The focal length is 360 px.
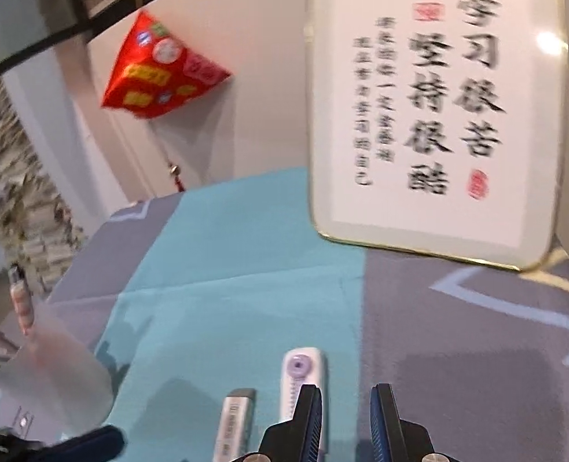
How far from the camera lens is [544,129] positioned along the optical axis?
18.0 centimetres

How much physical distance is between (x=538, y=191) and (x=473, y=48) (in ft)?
0.351

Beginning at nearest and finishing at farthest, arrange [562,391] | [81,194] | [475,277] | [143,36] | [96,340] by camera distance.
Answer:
[562,391] < [475,277] < [96,340] < [143,36] < [81,194]

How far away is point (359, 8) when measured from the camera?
236 millimetres

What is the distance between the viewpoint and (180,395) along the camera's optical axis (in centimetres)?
22.5

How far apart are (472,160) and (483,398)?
155 mm

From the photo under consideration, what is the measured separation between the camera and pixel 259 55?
0.544m

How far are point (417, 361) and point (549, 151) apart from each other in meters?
0.163

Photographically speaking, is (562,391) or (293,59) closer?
(562,391)

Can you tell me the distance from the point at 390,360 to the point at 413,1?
252 mm

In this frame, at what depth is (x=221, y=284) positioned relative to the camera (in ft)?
0.997

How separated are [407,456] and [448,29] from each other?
0.253m

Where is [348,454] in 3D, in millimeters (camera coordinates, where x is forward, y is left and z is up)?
(158, -30, -116)

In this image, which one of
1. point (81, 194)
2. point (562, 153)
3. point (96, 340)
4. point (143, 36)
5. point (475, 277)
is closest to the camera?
point (562, 153)

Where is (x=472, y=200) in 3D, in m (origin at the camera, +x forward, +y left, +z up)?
(0.222, -0.127, 0.025)

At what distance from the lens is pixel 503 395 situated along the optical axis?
15.1 cm

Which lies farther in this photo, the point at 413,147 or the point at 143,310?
the point at 143,310

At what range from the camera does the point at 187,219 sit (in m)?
0.422

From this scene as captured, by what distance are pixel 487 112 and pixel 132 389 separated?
1.073 feet

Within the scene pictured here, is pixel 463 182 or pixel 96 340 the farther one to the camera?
pixel 96 340

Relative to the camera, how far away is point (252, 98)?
59.9 cm

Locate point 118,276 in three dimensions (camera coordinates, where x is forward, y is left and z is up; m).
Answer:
(0.381, 0.193, -0.043)

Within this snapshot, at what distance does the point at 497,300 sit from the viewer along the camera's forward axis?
0.201 m
